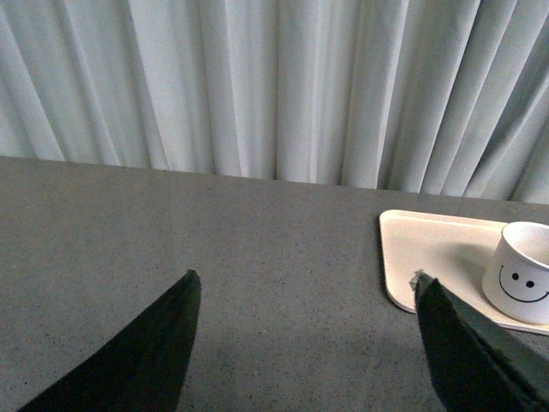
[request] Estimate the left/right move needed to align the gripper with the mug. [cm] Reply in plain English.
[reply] It's 26.0 cm right.
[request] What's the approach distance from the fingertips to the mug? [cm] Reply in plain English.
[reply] Approx. 21.0 cm.
